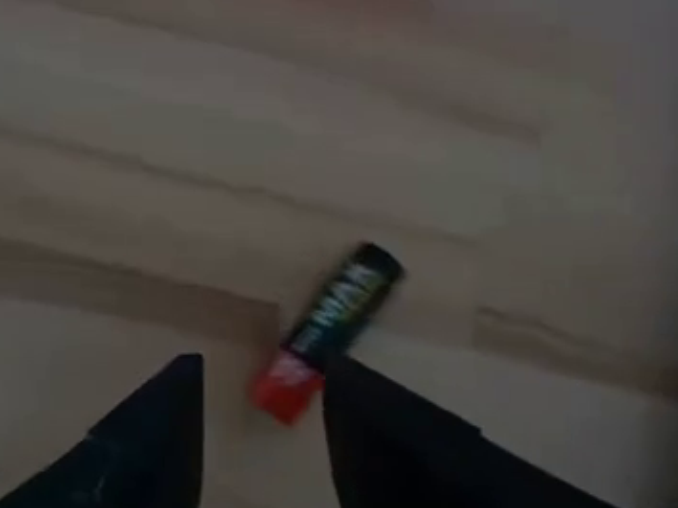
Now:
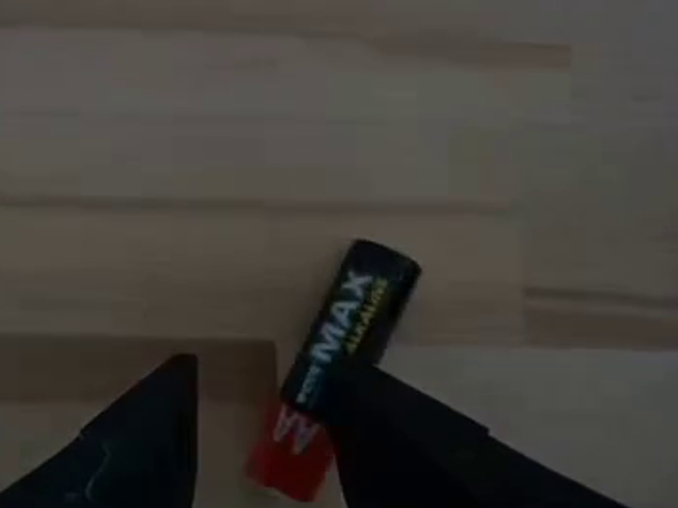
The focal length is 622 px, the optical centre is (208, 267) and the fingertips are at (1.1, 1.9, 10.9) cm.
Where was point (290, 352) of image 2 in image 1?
[292, 313]
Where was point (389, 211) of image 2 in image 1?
[385, 222]
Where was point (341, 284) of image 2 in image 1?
[344, 270]
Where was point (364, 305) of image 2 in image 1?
[361, 290]
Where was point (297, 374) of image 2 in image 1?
[297, 330]
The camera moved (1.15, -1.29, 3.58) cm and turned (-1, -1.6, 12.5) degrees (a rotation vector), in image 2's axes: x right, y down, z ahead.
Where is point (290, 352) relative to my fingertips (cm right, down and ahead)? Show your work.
Match in image 1: (292, 313)
Lens distortion: small
Corrected for the turn = (292, 313) rotated by (1, 1.6, -12.5) degrees = (316, 281)
Parallax in y = 281 - 352 = -71 px
Pixels from centre = 281 - 267 = 14 px
Depth = (focal length * move down - pixels from centre * move ahead) / parallax = (622 * (-1.29) - 14 * 3.58) / (-71) = (-802.38 - 50.12) / (-71) = -852.5 / (-71) = 12.0 cm
Right of the camera = (x - centre x) * depth / focal length = (290 - 208) * 12.0 / 622 = 1.6 cm
Down from the camera = (y - centre y) * depth / focal length = (352 - 267) * 12.0 / 622 = 1.6 cm
From the fingertips = (right, down, depth) - fingertips = (1.6, 1.6, 12.0) - (1.1, 1.9, 10.9) = (0.5, -0.3, 1.1) cm
If I closed now, would that point be between the fingertips? maybe
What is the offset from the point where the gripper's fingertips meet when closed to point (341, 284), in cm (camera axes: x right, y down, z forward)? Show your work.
Match in image 1: (344, 270)
Lens distortion: small
Corrected for the turn = (344, 270) rotated by (1, 1.6, -12.5) degrees = (358, 228)
Parallax in y = 228 - 284 = -56 px
Pixels from centre = 228 - 267 = -39 px
Depth = (focal length * move down - pixels from centre * move ahead) / parallax = (622 * (-1.29) - (-39) * 3.58) / (-56) = (-802.38 - (-139.62)) / (-56) = -662.76 / (-56) = 11.8 cm
Right of the camera = (x - centre x) * depth / focal length = (341 - 208) * 11.8 / 622 = 2.5 cm
Down from the camera = (y - centre y) * depth / focal length = (284 - 267) * 11.8 / 622 = 0.3 cm
From the fingertips = (right, down, depth) - fingertips = (2.5, 0.3, 11.8) - (1.1, 1.9, 10.9) = (1.4, -1.6, 0.9) cm
If I closed now, would that point be between the fingertips? maybe
